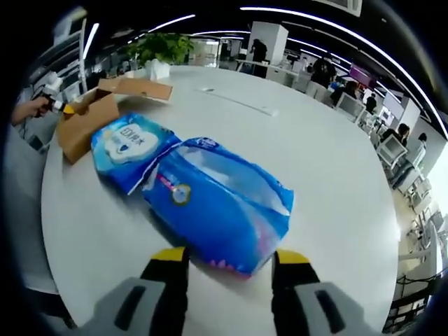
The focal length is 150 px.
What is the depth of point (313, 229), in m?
0.160
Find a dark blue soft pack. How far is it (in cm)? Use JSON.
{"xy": [220, 203], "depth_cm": 10.4}
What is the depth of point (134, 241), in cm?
12.4
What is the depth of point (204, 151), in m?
0.128
